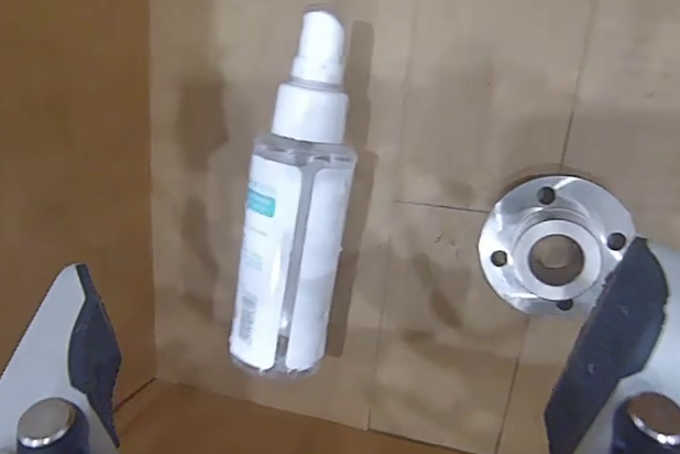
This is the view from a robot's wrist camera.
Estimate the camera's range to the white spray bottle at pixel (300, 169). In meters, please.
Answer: 0.178 m from the camera.
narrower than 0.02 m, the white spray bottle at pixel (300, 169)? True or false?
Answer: False.
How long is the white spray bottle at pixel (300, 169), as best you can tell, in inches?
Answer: 5.2 in.
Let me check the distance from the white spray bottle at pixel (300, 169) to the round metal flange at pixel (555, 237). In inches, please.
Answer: Somewhere around 3.8 in.
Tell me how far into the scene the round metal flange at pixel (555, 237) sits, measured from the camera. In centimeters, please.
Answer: It's roughly 19.5 cm from the lens.
